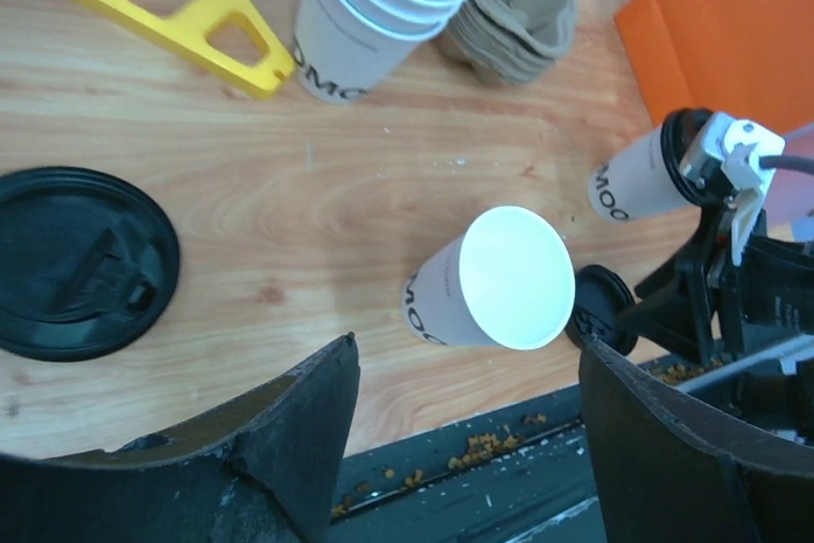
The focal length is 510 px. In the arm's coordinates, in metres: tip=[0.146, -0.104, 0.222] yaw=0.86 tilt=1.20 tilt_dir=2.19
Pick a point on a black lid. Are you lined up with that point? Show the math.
Black lid: pixel (74, 244)
Where the gripper would land if lowered straight down: (292, 378)
Error right in the picture ~ -0.121 m
Error up in the picture ~ 0.057 m
Picture right, in the arm's axes = (cos(yaw), sin(yaw)) = (cos(0.86), sin(0.86)) = (0.652, 0.758)
Picture up, in the arm's axes = (-sin(yaw), cos(yaw)) = (-0.758, 0.652)
Move = error right * picture right + error up * picture up = -0.121 * (0.652, 0.758) + 0.057 * (-0.758, 0.652) = (-0.122, -0.055) m
Goal = tip + move = (0.146, -0.104) + (-0.122, -0.055) = (0.024, -0.159) m
Length of the move = sqrt((-0.122)**2 + (-0.055)**2) = 0.134 m
Lined up (within 0.02 m)? 0.134 >= 0.02, so no
